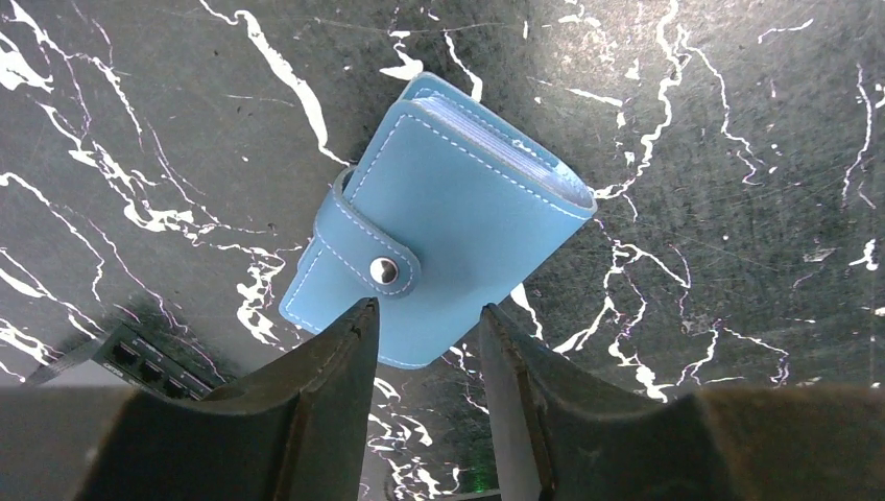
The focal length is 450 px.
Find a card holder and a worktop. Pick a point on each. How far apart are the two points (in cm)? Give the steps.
Card holder: pixel (438, 220), depth ≈ 14.3 cm
Worktop: pixel (732, 125), depth ≈ 14.5 cm
Difference in the image plane ≈ 10.0 cm
Depth difference = 14.5 − 14.3 = 0.2 cm
Total distance = √(difference in the image plane² + depth difference²) = √(10.0² + 0.2²) = 10.0 cm
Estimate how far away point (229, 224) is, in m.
0.192
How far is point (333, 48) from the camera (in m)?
0.143
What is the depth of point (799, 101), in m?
0.139
